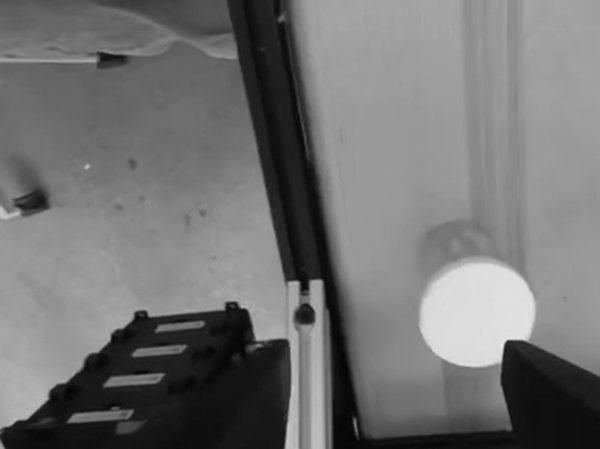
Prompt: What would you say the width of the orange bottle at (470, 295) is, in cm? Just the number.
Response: 4.2

